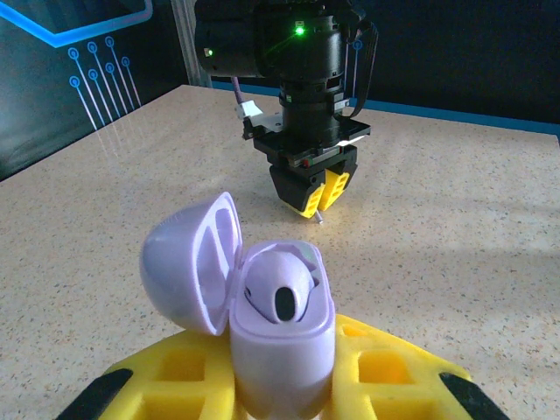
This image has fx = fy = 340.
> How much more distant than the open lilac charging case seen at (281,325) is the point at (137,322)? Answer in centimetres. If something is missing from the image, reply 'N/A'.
23.6 centimeters
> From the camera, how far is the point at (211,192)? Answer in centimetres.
43.6 centimeters
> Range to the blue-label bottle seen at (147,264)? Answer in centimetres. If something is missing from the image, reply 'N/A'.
N/A
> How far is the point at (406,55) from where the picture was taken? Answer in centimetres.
57.7 centimeters
